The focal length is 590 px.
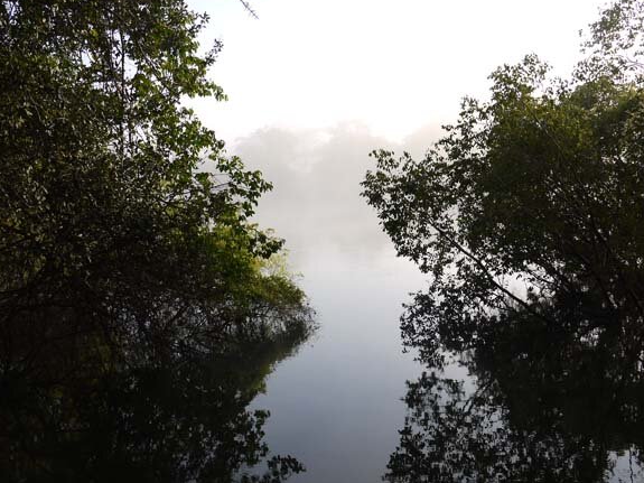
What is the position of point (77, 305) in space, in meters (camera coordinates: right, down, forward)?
(-6.49, 1.70, 15.60)

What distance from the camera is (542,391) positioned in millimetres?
18528

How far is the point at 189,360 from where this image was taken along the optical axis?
24.5 meters

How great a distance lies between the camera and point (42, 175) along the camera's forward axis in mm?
10857

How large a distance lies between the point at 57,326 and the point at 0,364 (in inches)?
97.7

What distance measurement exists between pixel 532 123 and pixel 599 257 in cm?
819

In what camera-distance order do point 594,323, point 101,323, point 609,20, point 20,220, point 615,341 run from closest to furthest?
point 20,220 → point 101,323 → point 609,20 → point 615,341 → point 594,323

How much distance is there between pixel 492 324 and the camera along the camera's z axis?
33.5 meters

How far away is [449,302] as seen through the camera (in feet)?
114

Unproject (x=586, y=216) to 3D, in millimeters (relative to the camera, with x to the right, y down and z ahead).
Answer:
(11437, -1058, 25777)

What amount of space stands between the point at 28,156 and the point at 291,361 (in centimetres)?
1857

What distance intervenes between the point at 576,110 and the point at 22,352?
1015 inches

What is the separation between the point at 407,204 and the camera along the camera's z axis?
31.1 metres

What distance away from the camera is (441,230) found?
31.2 meters

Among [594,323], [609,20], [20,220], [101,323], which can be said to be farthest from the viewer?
[594,323]

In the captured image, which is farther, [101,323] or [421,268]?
[421,268]

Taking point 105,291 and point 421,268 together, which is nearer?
point 105,291

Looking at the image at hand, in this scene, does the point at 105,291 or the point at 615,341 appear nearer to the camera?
the point at 105,291

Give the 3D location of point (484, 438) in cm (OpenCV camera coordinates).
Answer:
(388, 472, 1415)

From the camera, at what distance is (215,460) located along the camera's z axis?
43.9ft

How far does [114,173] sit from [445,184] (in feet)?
69.6

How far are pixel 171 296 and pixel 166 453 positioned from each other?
4653 mm

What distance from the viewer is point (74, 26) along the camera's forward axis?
1111 centimetres
